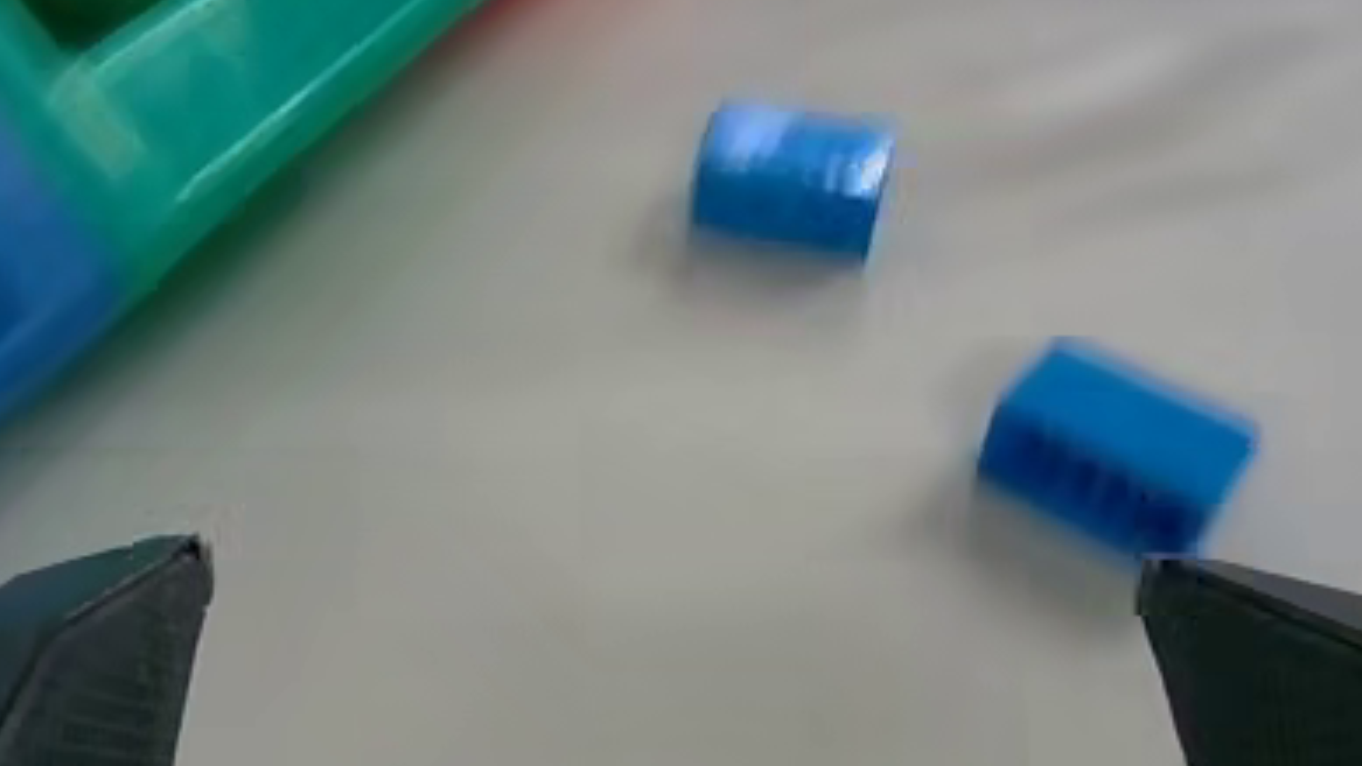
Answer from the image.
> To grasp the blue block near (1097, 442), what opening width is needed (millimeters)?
31 mm
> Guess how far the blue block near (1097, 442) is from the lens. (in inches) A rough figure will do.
7 in
